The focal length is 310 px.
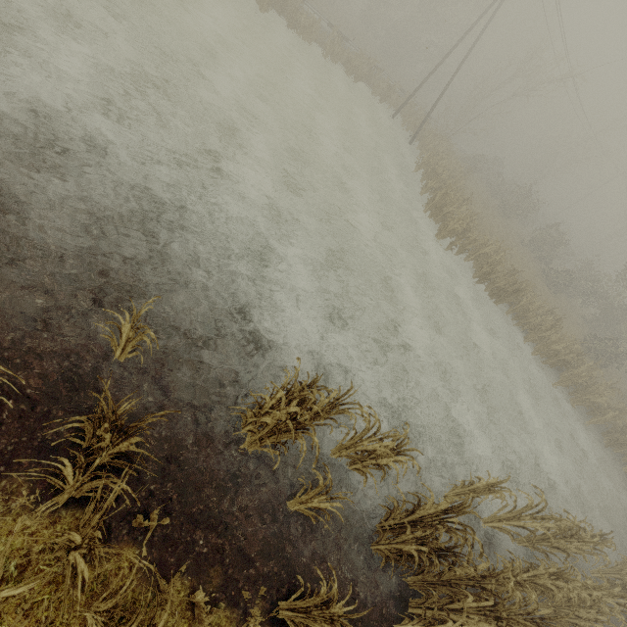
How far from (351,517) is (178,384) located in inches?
149

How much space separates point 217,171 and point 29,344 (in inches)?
250

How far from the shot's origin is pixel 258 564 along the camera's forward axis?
4289mm

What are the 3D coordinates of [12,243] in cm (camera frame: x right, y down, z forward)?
(-439, -102, 457)

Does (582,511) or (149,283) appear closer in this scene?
(149,283)

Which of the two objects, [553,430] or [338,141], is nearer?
[553,430]

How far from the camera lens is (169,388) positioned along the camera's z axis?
190 inches

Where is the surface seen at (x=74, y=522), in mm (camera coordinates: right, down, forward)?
(-2626, 2303, 3451)

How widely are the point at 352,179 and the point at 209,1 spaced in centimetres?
1215

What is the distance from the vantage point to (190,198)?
7387 millimetres

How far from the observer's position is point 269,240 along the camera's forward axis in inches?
331

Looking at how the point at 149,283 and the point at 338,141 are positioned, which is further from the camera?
the point at 338,141

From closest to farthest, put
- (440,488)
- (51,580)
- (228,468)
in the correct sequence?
(51,580) → (228,468) → (440,488)

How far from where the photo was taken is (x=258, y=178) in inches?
382

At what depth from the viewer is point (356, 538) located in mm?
5367

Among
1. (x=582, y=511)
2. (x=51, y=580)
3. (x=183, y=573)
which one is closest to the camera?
(x=51, y=580)

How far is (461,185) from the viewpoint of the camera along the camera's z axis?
23016 mm

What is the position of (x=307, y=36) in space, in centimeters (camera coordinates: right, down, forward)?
(-45, -1959, 2219)

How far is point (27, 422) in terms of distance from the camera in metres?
3.65

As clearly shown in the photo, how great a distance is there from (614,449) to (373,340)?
54.9 feet

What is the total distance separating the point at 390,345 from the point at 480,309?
28.8ft
